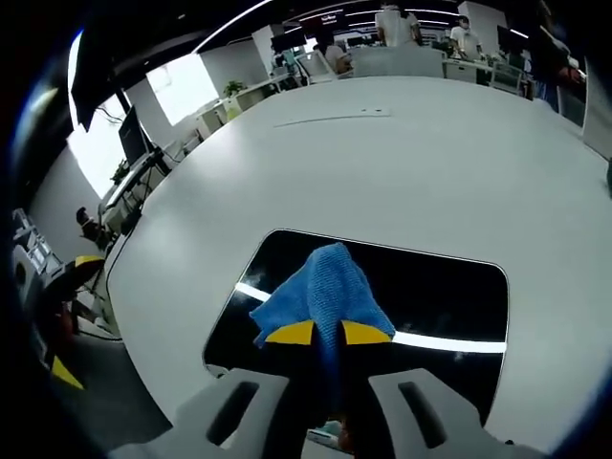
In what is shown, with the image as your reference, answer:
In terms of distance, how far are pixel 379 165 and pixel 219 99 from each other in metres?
5.056

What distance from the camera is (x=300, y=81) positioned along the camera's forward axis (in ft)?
9.538

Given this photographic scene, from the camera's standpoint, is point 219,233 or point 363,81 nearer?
point 219,233

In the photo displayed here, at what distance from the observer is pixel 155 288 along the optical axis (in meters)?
0.225

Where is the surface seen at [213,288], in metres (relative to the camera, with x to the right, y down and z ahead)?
(-0.112, 0.061, 0.195)

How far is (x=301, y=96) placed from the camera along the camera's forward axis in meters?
0.724

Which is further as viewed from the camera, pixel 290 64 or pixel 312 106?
pixel 290 64

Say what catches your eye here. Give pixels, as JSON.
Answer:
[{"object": "dark mirror", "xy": [440, 296]}]

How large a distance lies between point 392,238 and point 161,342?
11.34 inches

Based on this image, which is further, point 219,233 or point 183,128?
point 183,128

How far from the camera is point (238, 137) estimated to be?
0.551m

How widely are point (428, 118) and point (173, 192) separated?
65.1 centimetres

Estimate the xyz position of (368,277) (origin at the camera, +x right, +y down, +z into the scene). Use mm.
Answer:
(41, 35, 151)

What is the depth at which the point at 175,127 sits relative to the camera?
10.104 feet

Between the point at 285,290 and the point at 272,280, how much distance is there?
1.87 inches

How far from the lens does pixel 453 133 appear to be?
0.265 meters

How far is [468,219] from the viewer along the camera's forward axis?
0.521 ft

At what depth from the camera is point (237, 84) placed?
9.414 feet
